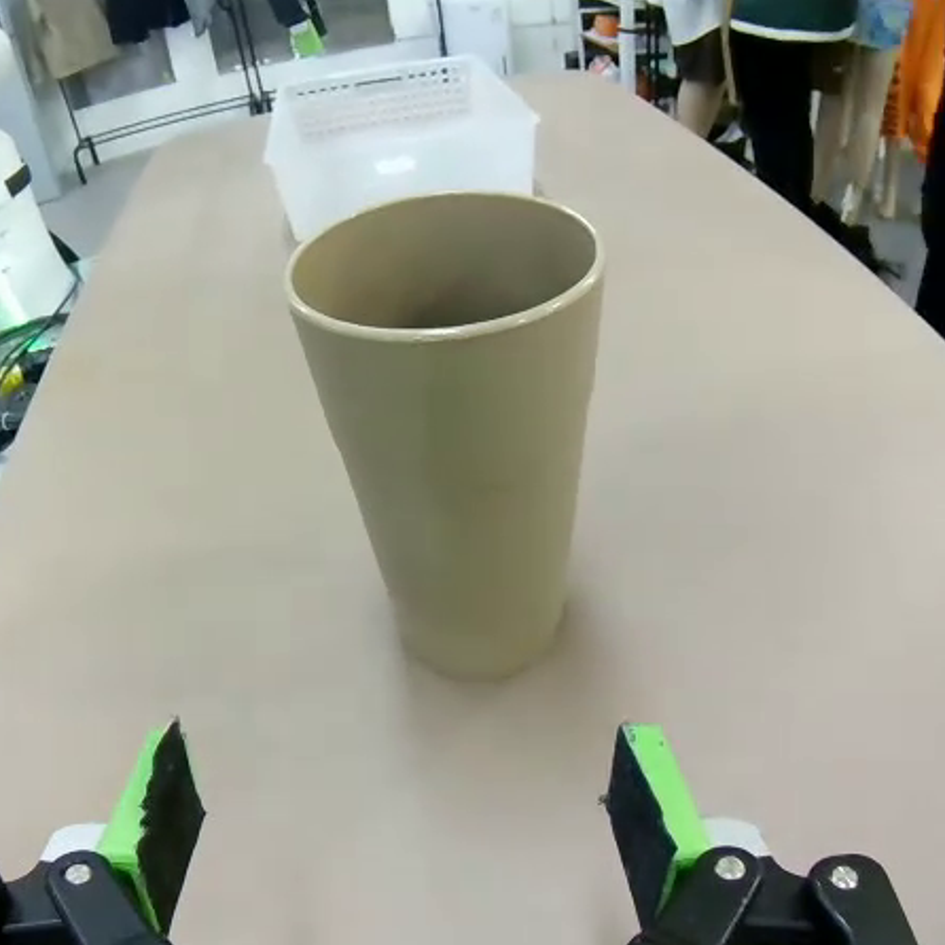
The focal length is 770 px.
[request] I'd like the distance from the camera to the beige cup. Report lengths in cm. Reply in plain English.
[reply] The beige cup is at a depth of 18.6 cm.
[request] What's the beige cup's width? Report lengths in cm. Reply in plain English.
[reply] The physical width of the beige cup comes out to 7.4 cm.
